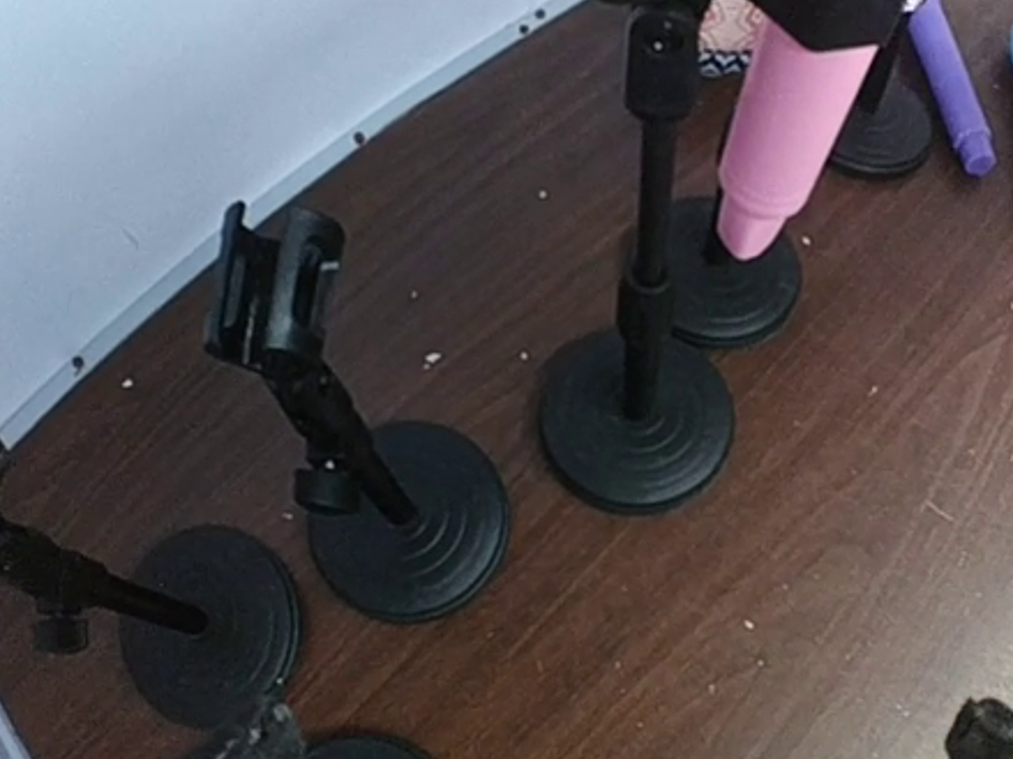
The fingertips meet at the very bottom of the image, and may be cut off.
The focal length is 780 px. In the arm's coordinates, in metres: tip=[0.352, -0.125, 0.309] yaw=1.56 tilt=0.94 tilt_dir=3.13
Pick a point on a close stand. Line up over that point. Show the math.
Close stand: pixel (638, 409)
Spot straight below the gripper: (629, 756)
Gap right in the picture ≈ 0.003 m
Gap up in the picture ≈ 0.175 m
Picture right, in the arm's axes = (cos(yaw), sin(yaw)) = (cos(1.56), sin(1.56)) = (0.011, 1.000)
Picture up, in the arm's axes = (-sin(yaw), cos(yaw)) = (-1.000, 0.011)
Move = gap right * picture right + gap up * picture up = 0.003 * (0.011, 1.000) + 0.175 * (-1.000, 0.011) = (-0.175, 0.005) m
New position = tip + move = (0.352, -0.125) + (-0.175, 0.005) = (0.177, -0.120) m
Distance to move = sqrt((-0.175)^2 + 0.005^2) = 0.175 m
Lined up before the move (within 0.02 m)? 0.175 >= 0.02, so no
